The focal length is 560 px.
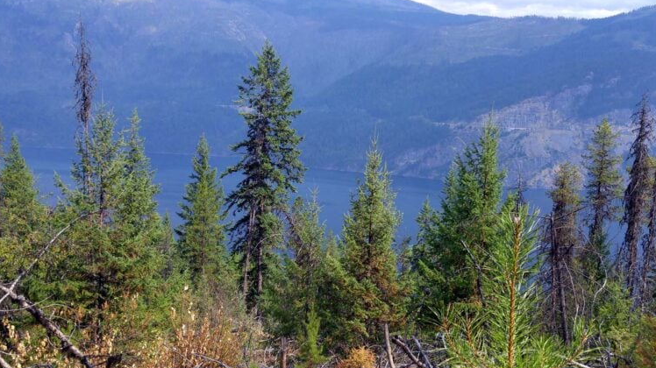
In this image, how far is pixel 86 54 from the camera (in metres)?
17.4

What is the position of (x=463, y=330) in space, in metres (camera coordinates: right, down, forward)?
(0.51, 0.56, 2.09)

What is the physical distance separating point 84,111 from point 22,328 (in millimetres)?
6336

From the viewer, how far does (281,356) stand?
3434mm

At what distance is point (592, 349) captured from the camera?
1886 mm

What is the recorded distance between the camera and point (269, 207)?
23.1 metres

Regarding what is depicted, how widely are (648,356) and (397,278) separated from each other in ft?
52.7

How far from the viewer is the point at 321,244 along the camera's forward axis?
2170cm

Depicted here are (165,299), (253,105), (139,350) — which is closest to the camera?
(139,350)

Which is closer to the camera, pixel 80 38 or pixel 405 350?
pixel 405 350

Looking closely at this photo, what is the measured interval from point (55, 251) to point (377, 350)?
30.8 ft

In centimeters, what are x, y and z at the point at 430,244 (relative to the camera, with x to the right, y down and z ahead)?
(280, 164, 1520)

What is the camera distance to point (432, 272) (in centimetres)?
1406

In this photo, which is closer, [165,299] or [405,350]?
[405,350]

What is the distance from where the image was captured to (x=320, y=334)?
1677 cm

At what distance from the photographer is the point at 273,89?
23.3m

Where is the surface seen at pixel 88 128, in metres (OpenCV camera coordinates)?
(-7.02, -1.63, 17.09)

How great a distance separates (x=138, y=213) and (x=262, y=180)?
8000mm

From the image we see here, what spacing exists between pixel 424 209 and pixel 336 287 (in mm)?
9167

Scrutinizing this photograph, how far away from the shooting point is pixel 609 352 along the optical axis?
11.2ft

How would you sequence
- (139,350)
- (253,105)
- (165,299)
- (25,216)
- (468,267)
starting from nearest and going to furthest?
(139,350), (468,267), (165,299), (253,105), (25,216)

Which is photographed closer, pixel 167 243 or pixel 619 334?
pixel 619 334

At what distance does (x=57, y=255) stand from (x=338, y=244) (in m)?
13.6
